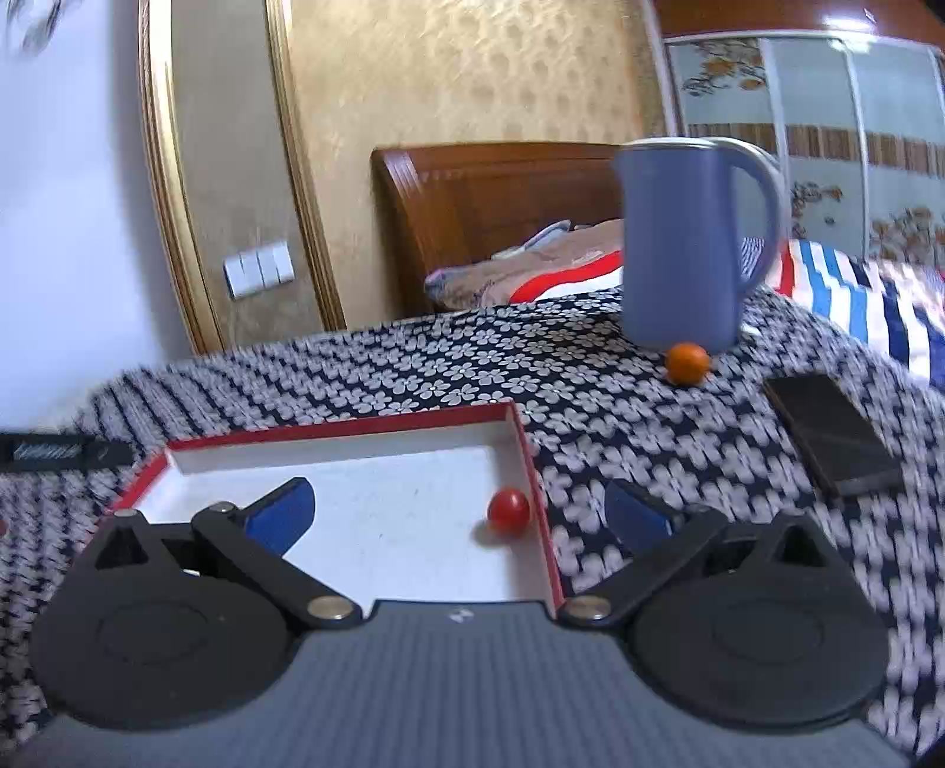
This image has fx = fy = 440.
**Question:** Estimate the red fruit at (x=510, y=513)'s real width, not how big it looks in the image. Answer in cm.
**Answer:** 2.5 centimetres

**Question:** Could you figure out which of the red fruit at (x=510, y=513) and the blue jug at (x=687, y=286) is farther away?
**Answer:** the blue jug

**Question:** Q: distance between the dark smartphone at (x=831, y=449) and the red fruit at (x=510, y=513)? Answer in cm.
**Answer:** 24.9 centimetres

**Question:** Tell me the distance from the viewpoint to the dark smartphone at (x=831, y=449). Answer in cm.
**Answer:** 23.6 centimetres

